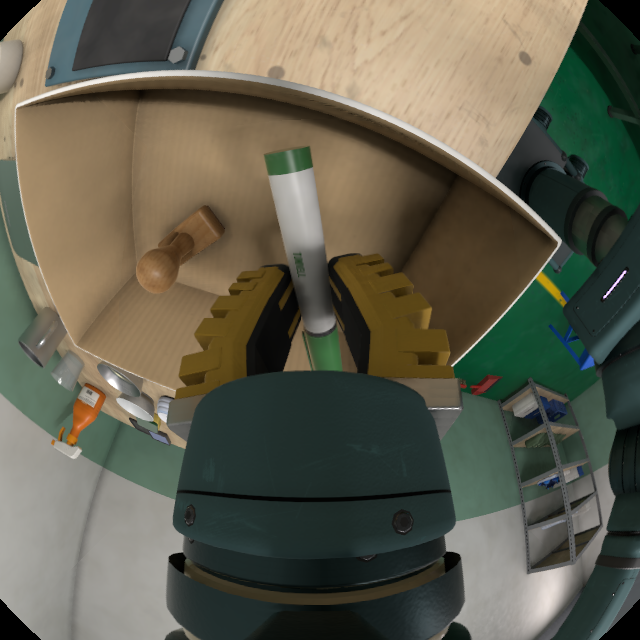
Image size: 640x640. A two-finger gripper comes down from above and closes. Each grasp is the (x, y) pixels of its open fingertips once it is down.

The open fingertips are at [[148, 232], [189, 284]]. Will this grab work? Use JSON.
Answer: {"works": true}

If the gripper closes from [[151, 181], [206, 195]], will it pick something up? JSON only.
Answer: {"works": false, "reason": "misses"}

